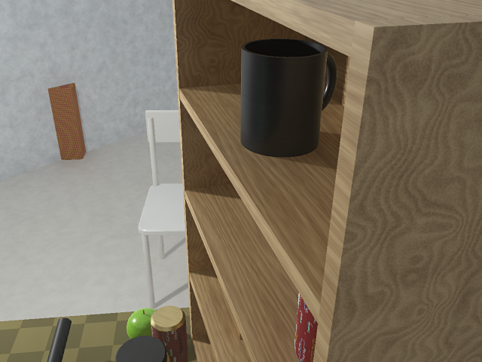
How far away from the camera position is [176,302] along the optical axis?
2266mm

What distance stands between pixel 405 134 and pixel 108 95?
377.0cm

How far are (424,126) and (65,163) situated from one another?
3.665 m

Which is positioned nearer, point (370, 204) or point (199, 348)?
point (370, 204)

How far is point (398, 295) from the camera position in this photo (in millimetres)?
254

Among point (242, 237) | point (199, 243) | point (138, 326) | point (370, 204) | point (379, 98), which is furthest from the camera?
point (138, 326)

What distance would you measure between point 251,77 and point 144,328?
1.799ft

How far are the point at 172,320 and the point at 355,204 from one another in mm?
549

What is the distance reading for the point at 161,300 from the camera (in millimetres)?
2279

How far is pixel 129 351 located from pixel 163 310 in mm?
95

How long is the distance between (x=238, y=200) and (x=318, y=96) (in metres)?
0.270

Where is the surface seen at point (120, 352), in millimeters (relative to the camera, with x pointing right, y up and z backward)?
(-164, -234, -636)

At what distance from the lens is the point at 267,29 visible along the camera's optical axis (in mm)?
605

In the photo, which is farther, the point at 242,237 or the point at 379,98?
the point at 242,237

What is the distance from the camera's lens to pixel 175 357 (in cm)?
71.8

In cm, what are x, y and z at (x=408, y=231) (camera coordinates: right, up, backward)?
(8.4, -2.5, -23.3)

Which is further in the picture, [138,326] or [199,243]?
[138,326]

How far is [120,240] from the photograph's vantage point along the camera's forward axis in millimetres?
2712

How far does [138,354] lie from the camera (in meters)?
0.634

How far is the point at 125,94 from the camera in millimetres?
3851

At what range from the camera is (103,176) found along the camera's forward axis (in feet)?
11.135

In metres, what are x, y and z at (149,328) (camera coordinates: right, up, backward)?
(-0.157, -0.252, -0.800)

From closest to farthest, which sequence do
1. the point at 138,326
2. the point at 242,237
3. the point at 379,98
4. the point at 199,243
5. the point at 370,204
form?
the point at 379,98
the point at 370,204
the point at 242,237
the point at 199,243
the point at 138,326
